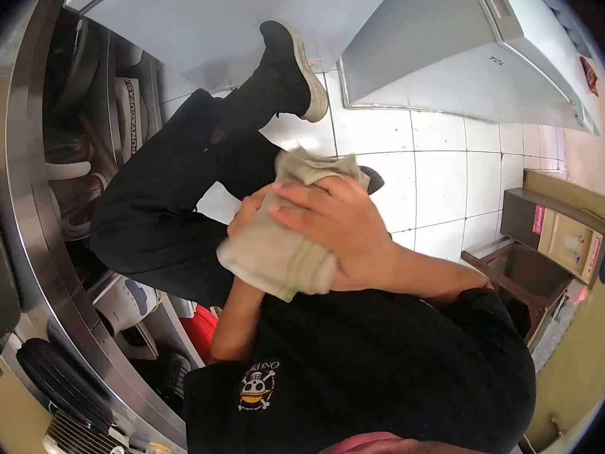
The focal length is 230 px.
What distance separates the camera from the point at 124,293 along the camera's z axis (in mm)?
426

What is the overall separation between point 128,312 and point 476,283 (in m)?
0.731

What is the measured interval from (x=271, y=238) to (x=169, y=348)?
2.182 feet

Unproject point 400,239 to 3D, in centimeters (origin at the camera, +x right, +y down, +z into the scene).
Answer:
(50.2, 5.8, 110.9)

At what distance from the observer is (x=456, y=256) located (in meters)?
1.199

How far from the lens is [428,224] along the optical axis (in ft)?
3.607

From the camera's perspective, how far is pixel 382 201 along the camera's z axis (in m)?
1.063

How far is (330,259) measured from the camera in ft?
0.672

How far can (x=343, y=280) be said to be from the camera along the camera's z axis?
217 millimetres

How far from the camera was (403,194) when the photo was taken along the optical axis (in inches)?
41.62

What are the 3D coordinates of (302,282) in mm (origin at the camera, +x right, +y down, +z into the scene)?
(0, 45, 186)

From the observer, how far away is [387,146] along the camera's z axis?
96.2 centimetres

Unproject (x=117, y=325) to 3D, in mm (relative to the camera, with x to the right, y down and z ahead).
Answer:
(-434, 231, 382)

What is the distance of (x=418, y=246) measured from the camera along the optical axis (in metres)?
1.116
